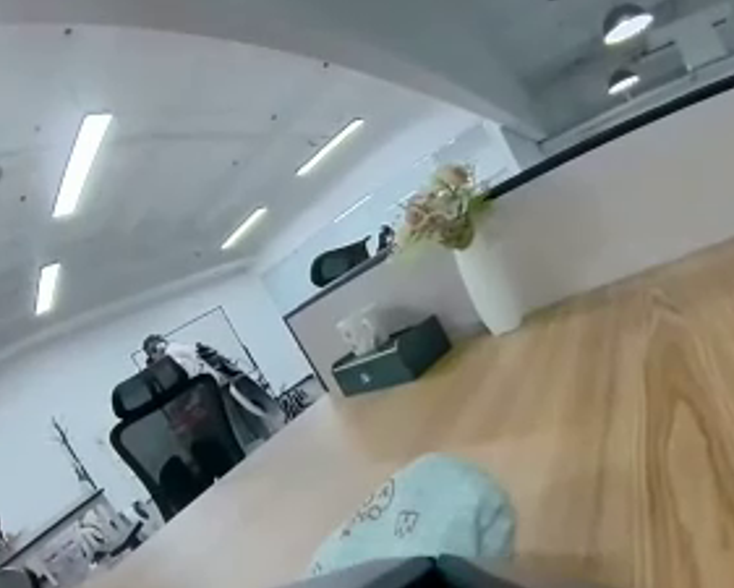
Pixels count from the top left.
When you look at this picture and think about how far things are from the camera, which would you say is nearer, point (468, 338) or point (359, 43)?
Point (468, 338)

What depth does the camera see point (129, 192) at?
166.3 inches

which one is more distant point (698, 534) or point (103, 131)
Point (103, 131)

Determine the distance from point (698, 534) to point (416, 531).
5.8 inches

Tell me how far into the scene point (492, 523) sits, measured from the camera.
6.7 inches

